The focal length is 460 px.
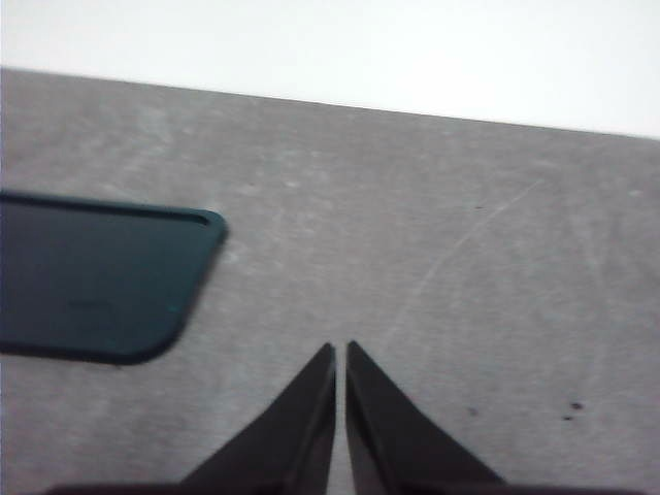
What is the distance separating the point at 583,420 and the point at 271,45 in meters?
0.58

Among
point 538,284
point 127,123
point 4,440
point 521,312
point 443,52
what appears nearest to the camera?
point 4,440

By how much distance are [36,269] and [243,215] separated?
15.5 cm

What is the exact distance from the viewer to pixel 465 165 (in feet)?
1.77

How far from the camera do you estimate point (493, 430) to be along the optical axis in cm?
24.3

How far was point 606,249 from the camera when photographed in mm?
408

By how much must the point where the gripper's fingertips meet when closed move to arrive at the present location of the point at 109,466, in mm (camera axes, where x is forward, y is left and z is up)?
(86, 103, -69)

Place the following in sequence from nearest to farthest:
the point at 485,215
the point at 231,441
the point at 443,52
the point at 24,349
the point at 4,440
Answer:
the point at 231,441, the point at 4,440, the point at 24,349, the point at 485,215, the point at 443,52

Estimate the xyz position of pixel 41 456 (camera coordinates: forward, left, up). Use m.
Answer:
(0.210, 0.134, -0.095)

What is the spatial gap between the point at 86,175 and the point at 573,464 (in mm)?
439

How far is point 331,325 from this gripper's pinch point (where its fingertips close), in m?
0.17

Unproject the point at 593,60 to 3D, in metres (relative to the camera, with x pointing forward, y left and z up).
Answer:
(0.633, -0.346, 0.252)

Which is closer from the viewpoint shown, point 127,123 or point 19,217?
point 19,217

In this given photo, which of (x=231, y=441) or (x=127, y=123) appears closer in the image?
(x=231, y=441)

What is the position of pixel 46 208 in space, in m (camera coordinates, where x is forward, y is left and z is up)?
(0.377, 0.235, 0.030)

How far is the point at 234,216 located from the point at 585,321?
0.28m

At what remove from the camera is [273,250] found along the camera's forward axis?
36.1cm

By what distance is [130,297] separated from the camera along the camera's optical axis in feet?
0.98

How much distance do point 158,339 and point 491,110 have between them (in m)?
0.58

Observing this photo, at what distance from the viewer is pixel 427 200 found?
1.491ft

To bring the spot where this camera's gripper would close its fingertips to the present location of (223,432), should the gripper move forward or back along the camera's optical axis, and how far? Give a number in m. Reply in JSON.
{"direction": "forward", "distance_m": 0.105}

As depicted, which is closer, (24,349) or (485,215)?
(24,349)

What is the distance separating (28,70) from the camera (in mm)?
676

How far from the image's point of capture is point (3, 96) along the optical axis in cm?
58.1

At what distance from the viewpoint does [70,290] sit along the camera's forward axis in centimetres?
29.9

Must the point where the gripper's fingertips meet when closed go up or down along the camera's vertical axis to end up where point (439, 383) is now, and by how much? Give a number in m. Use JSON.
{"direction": "down", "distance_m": 0.049}

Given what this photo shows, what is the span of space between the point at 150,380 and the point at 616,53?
0.69 meters
